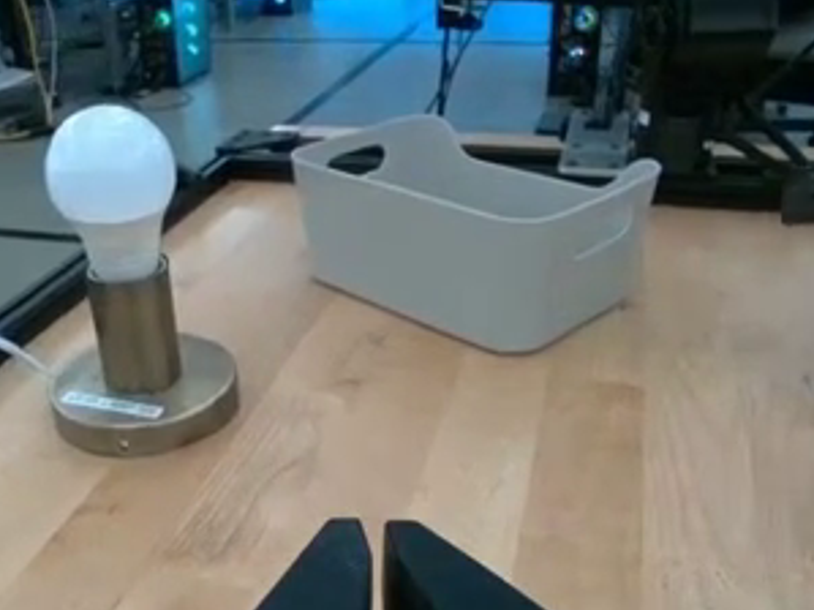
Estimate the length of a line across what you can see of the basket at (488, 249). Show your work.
True size ≈ 20.9 cm
Opposite edges: (302, 201), (638, 270)
Apparent size = √((638 − 302)² + (270 − 201)²) = 343 px
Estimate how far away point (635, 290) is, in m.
0.56
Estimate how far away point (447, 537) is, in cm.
37.2
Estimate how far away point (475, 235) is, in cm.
47.2
